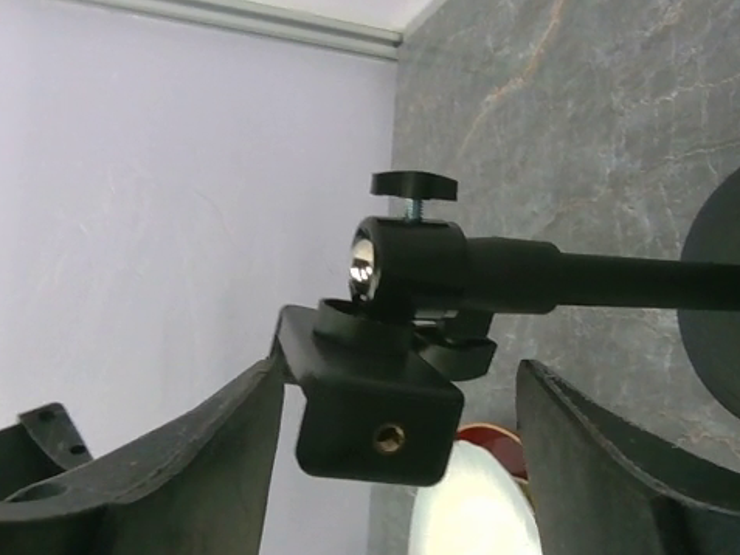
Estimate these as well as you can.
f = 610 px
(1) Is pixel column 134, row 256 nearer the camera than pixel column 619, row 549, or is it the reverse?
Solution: Pixel column 619, row 549
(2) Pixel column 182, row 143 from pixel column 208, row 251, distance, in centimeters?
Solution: 12.7 centimeters
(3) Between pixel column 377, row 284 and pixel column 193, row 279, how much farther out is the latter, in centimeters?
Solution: 56.7 centimeters
